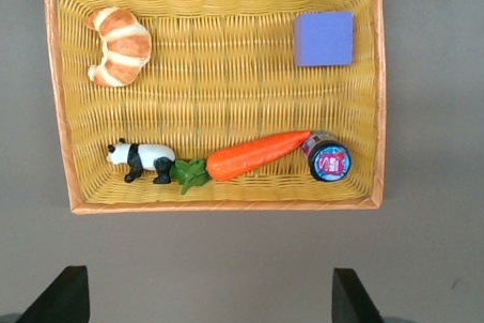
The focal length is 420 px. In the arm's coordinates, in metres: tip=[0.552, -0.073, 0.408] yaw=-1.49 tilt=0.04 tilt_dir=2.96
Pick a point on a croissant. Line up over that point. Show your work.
Croissant: pixel (127, 43)
Where the gripper would land: (231, 146)
Offset right in the image ≈ -0.123 m
Offset up in the image ≈ 0.133 m
Image right, in the arm's axes = (cos(yaw), sin(yaw)) = (cos(-1.49), sin(-1.49)) = (0.081, -0.997)
Image up, in the arm's axes = (-sin(yaw), cos(yaw)) = (0.997, 0.081)
Move = offset right · image right + offset up · image up = -0.123 · (0.081, -0.997) + 0.133 · (0.997, 0.081) = (0.123, 0.133) m
New position = tip + move = (0.552, -0.073) + (0.123, 0.133) = (0.675, 0.060) m
Distance to move = √(0.123² + 0.133²) = 0.181 m
Lined up before the move (within 0.02 m)? 0.181 ≥ 0.02, so no
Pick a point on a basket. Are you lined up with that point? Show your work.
Basket: pixel (222, 83)
Where the gripper would land: (231, 146)
Offset right in the image ≈ -0.010 m
Offset up in the image ≈ 0.083 m
Image right, in the arm's axes = (cos(yaw), sin(yaw)) = (cos(-1.49), sin(-1.49)) = (0.081, -0.997)
Image up, in the arm's axes = (-sin(yaw), cos(yaw)) = (0.997, 0.081)
Move = offset right · image right + offset up · image up = -0.010 · (0.081, -0.997) + 0.083 · (0.997, 0.081) = (0.082, 0.017) m
New position = tip + move = (0.552, -0.073) + (0.082, 0.017) = (0.634, -0.056) m
Distance to move = √(0.082² + 0.017²) = 0.084 m
Lined up (within 0.02 m)? 0.084 ≥ 0.02, so no
